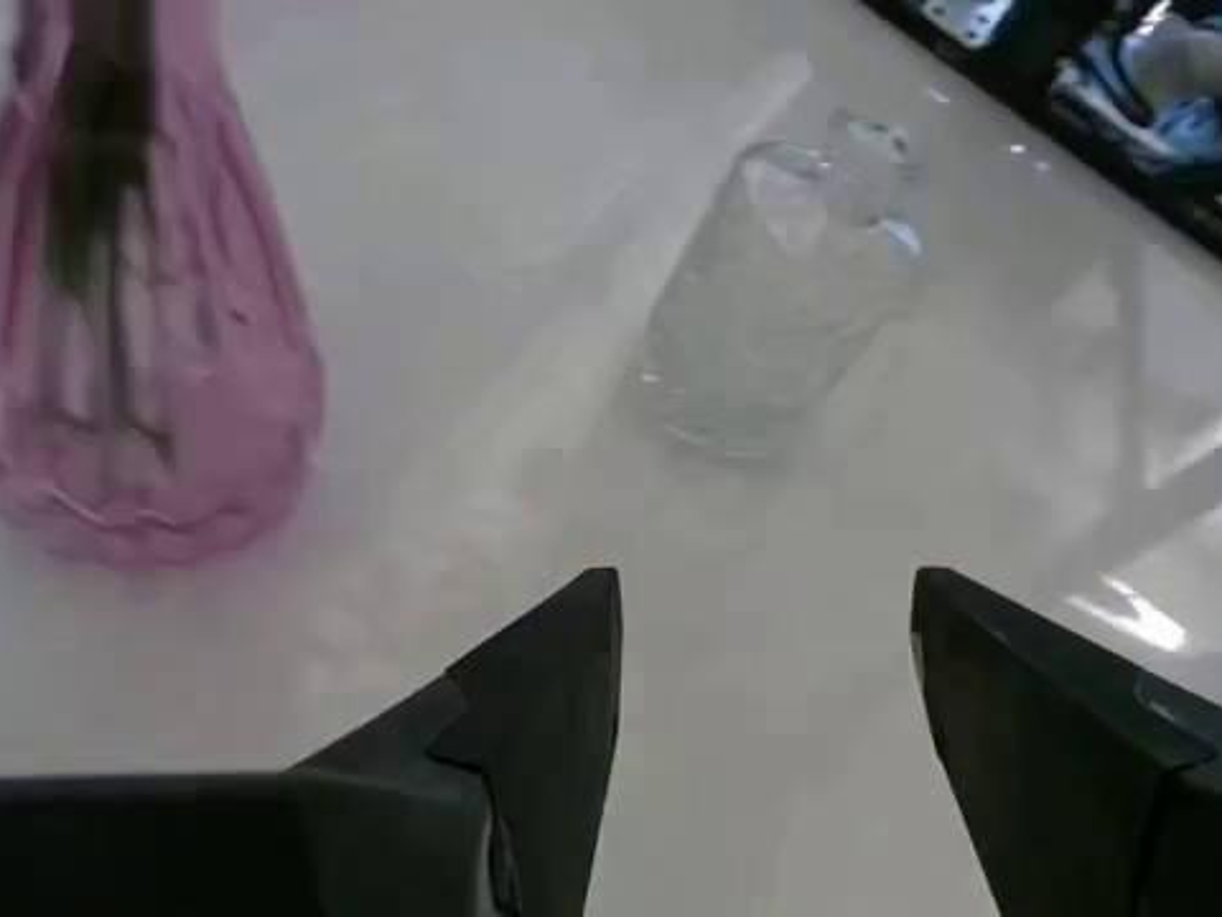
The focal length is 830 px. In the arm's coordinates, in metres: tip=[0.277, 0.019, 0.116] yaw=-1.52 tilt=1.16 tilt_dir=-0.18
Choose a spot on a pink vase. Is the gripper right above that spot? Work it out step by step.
Pink vase: pixel (126, 383)
Spot straight below the gripper: (494, 878)
Gap right in the picture ≈ -0.103 m
Gap up in the picture ≈ 0.061 m
Picture right, in the arm's axes = (cos(yaw), sin(yaw)) = (cos(-1.52), sin(-1.52)) = (0.051, -0.999)
Picture up, in the arm's axes = (-sin(yaw), cos(yaw)) = (0.999, 0.051)
Move = gap right · picture right + gap up · picture up = -0.103 · (0.051, -0.999) + 0.061 · (0.999, 0.051) = (0.056, 0.106) m
Goal = tip + move = (0.277, 0.019) + (0.056, 0.106) = (0.333, 0.125) m
Length of the move = √(0.056² + 0.106²) = 0.120 m
Lined up (within 0.02 m)? 0.120 ≥ 0.02, so no
